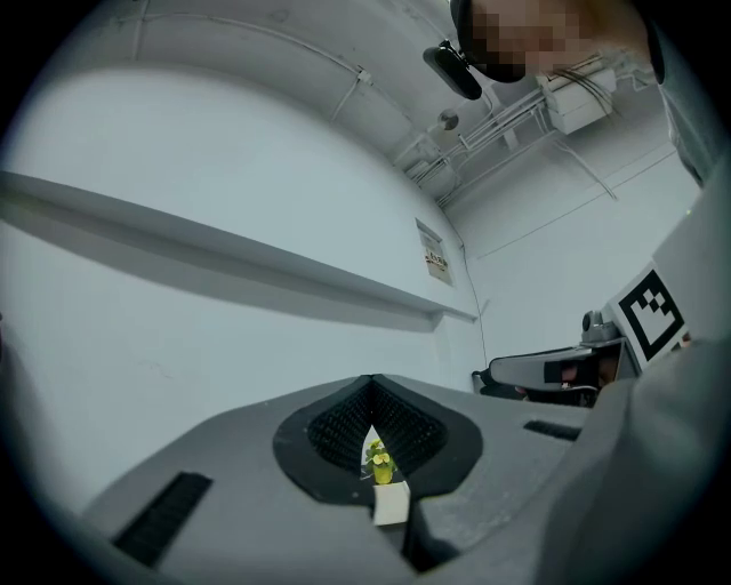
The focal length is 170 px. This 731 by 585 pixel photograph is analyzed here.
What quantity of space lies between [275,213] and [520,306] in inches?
78.22

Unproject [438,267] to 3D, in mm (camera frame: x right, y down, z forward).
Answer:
(604, -199, 1385)

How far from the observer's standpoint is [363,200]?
0.948 meters

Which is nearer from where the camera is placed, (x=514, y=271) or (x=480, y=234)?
(x=514, y=271)

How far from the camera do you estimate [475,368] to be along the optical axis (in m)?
1.275

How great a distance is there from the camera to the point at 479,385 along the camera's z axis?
122.4cm

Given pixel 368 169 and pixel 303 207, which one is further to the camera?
pixel 368 169

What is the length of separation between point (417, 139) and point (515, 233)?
1428 mm

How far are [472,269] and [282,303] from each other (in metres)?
1.916

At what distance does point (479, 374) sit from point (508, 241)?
141.1 centimetres

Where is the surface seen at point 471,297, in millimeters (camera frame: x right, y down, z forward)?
(1044, 61, 1565)

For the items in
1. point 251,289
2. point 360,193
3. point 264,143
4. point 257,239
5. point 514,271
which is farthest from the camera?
point 514,271

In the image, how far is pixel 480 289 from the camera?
5.387 ft

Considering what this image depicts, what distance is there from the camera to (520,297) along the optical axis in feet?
4.382

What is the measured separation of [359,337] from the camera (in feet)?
2.623

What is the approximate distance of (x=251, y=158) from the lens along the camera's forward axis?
548mm

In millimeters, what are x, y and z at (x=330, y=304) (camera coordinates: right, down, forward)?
(-159, 58, 763)

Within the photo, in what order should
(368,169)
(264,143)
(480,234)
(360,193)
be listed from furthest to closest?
(480,234), (368,169), (360,193), (264,143)

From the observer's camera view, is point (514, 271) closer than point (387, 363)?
No

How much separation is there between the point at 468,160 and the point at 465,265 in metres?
1.445

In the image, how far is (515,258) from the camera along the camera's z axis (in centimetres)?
143.9

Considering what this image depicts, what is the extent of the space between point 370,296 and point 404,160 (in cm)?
171.6

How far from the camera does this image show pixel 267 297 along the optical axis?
594 millimetres
